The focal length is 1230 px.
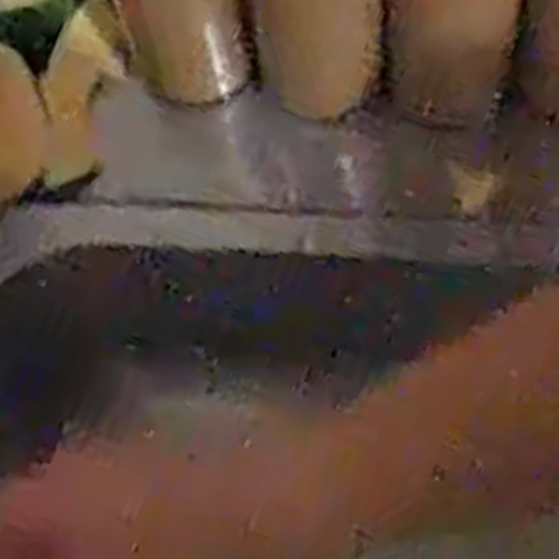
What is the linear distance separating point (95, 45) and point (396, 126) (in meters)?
0.195

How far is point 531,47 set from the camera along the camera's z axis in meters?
0.703

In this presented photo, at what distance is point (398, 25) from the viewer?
704 mm

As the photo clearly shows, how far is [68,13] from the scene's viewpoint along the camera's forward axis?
766 millimetres

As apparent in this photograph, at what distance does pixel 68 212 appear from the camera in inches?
29.88

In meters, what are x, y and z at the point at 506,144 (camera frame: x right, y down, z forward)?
(0.140, -0.084, 0.750)

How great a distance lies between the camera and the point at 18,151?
0.758 metres

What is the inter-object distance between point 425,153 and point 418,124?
1.9 cm

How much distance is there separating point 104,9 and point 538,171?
28.8 cm

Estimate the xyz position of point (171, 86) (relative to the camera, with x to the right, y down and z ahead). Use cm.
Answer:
(-6.9, -12.5, 80.0)

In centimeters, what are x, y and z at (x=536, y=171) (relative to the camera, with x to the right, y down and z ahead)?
(16.1, -6.8, 75.9)

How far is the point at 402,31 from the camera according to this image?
2.311ft

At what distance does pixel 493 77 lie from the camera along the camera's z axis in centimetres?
72.2

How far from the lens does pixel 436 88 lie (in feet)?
2.397

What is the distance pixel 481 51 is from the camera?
70.8 cm

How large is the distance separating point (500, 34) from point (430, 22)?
0.135 ft

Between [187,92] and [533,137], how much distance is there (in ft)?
0.739

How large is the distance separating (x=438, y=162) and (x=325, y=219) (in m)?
0.079
